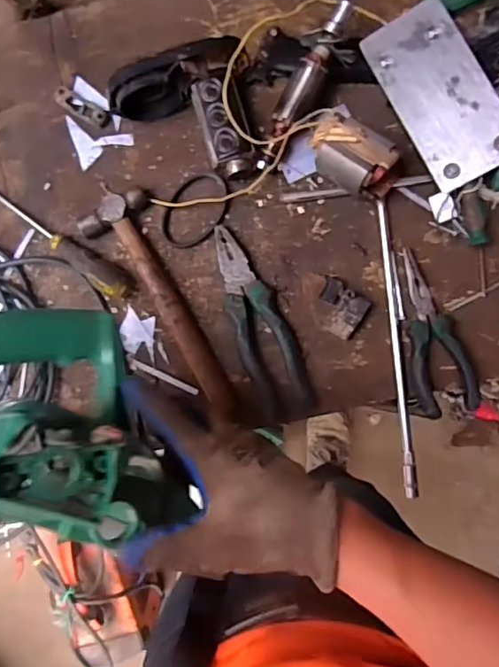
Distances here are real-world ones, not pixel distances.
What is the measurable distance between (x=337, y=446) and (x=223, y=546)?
3.228 feet

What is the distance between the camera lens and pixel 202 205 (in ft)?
1.755

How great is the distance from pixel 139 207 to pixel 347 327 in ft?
0.781

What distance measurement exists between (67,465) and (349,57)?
1.407ft

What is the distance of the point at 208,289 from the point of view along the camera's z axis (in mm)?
531

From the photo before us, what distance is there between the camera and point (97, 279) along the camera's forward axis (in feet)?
1.660

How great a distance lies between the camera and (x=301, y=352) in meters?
0.522

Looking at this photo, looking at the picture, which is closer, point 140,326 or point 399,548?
point 399,548

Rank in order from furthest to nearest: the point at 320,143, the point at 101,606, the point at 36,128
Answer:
the point at 101,606, the point at 36,128, the point at 320,143

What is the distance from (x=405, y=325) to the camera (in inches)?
20.43

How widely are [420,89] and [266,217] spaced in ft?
0.586

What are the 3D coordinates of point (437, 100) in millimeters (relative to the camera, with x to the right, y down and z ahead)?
(168, -212, 500)

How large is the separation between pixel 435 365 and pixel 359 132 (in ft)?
0.737

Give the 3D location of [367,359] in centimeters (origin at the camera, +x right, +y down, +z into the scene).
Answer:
(11.1, 2.4, 51.9)

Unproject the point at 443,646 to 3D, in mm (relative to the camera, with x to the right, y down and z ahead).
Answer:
(111, 181, 317)

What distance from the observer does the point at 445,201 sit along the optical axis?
0.504 meters

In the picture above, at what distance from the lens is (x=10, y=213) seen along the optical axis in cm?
53.6

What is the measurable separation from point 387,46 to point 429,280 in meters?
0.222

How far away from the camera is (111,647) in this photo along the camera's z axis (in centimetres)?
106.9

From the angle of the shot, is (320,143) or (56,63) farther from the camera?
(56,63)

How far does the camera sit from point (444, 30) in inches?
19.75

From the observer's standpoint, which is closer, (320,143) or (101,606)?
(320,143)

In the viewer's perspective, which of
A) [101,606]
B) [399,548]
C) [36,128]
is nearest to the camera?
[399,548]
